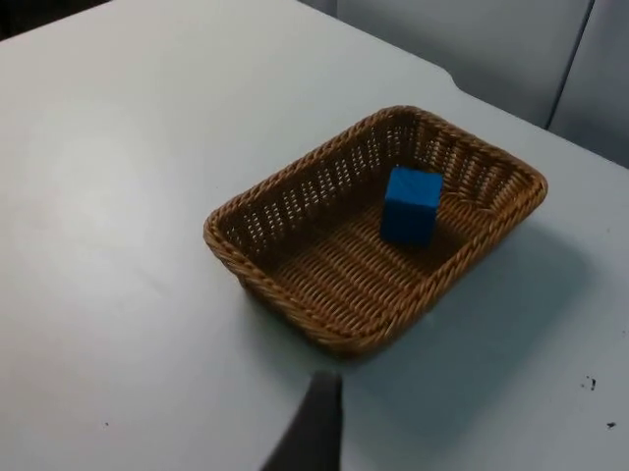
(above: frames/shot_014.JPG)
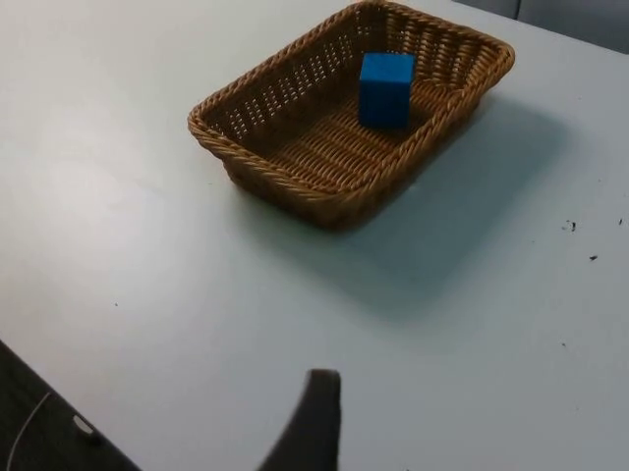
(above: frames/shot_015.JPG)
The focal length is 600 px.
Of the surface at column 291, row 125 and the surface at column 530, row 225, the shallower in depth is the surface at column 530, row 225.
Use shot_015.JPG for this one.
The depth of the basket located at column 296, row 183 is 18.5 inches.
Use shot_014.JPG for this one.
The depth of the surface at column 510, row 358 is 20.1 inches.
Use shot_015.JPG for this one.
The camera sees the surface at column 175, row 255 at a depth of 20.2 inches.
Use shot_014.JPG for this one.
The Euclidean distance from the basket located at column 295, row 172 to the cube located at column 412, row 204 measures 4.5 inches.
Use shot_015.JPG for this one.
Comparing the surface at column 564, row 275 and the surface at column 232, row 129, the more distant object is the surface at column 232, row 129.
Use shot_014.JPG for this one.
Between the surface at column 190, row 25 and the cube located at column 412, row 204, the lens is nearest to the cube located at column 412, row 204.
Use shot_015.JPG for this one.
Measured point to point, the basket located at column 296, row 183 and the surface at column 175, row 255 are 5.0 inches apart.
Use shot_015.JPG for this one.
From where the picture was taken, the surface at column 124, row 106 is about 25.9 inches away.
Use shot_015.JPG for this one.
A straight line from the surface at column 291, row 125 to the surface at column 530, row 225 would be 10.0 inches long.
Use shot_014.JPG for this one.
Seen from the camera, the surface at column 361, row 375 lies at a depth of 19.4 inches.
